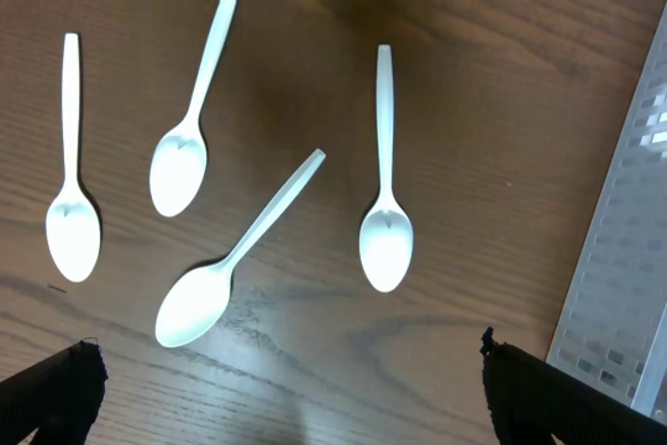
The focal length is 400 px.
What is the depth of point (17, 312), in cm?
28.3
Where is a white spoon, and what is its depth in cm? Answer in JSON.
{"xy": [387, 228], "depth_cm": 27.9}
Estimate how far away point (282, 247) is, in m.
0.282
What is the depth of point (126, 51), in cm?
27.4
